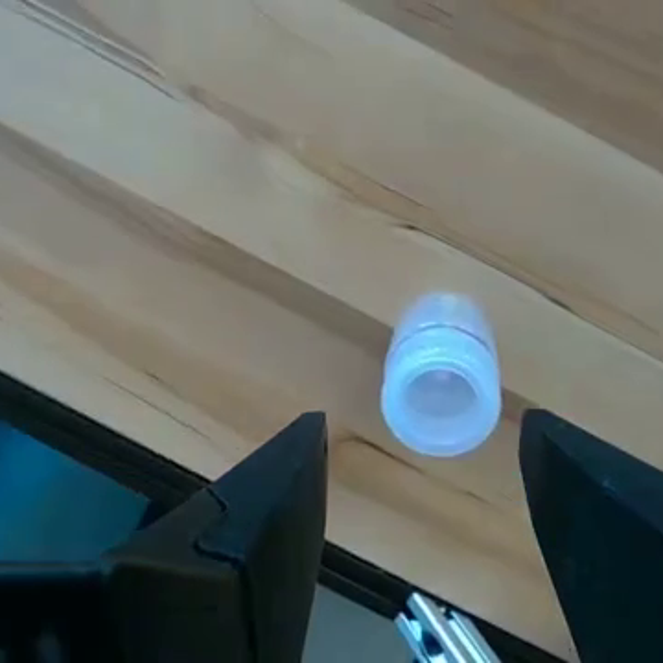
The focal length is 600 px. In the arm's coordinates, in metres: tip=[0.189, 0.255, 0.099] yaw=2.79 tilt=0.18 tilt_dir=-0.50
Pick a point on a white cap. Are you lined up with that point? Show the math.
White cap: pixel (441, 387)
Going straight down, the gripper lands at: (454, 323)
Gap right in the picture ~ -0.002 m
Gap up in the picture ~ -0.015 m
Picture right, in the arm's axes = (cos(yaw), sin(yaw)) = (cos(2.79), sin(2.79)) = (-0.939, 0.344)
Picture up, in the arm's axes = (-sin(yaw), cos(yaw)) = (-0.344, -0.939)
Move = gap right * picture right + gap up * picture up = -0.002 * (-0.939, 0.344) + (-0.015) * (-0.344, -0.939) = (0.007, 0.013) m
Target = tip + move = (0.189, 0.255) + (0.007, 0.013) = (0.196, 0.268) m
Distance to move = sqrt(0.007**2 + 0.013**2) = 0.015 m
Lined up (within 0.02 m)? 0.015 < 0.02, so yes
